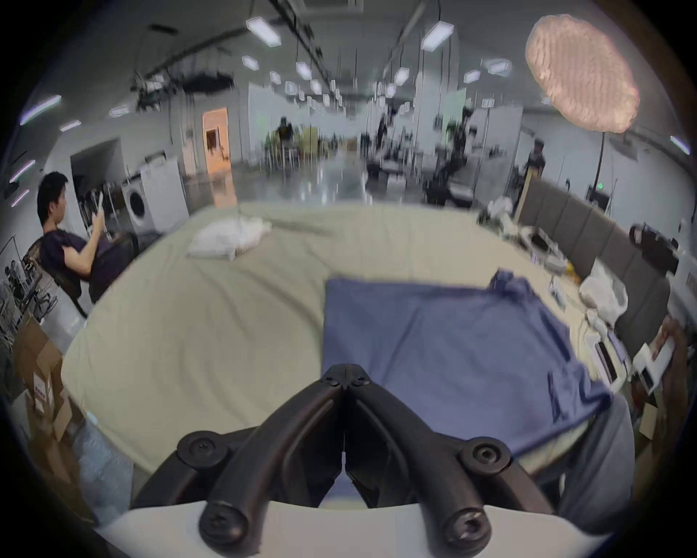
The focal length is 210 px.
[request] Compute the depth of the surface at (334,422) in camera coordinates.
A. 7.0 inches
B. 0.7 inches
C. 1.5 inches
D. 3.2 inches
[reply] D
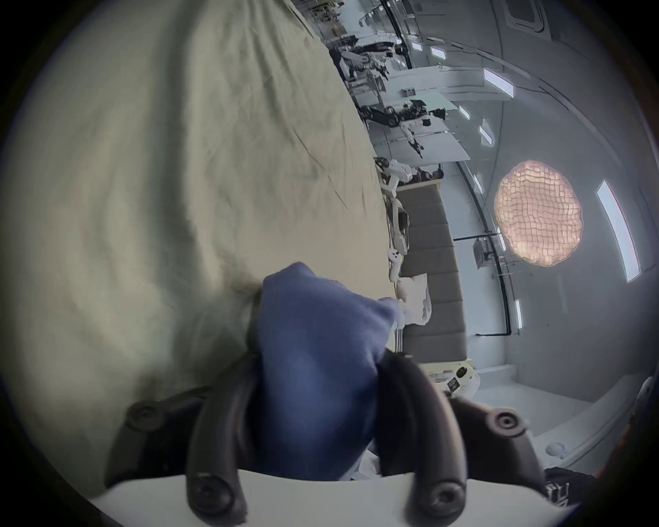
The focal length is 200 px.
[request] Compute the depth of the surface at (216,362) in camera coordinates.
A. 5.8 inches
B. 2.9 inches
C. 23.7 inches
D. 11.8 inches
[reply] B
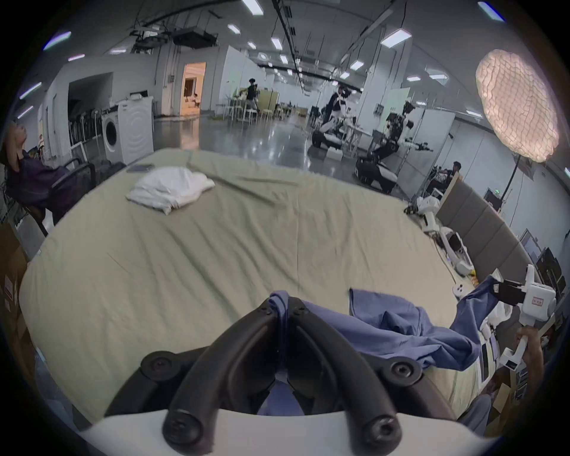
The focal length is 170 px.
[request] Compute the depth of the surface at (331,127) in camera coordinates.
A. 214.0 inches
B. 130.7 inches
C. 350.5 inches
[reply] B
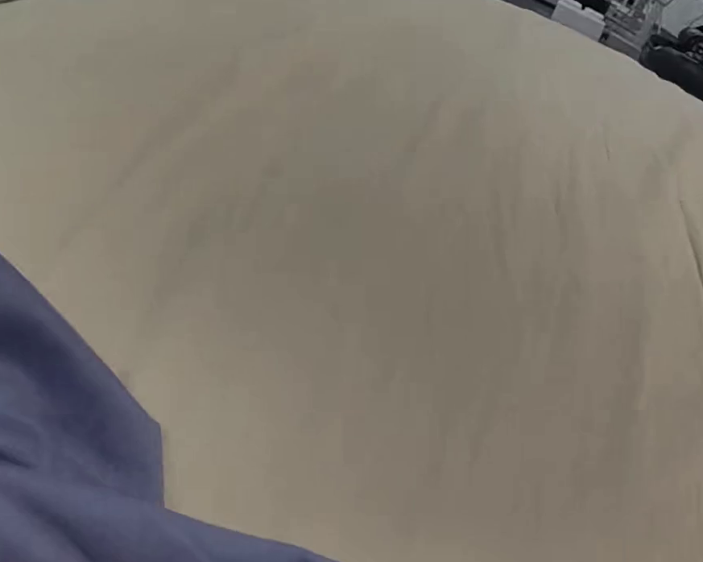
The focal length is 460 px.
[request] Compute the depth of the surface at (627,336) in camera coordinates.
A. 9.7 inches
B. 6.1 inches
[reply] B
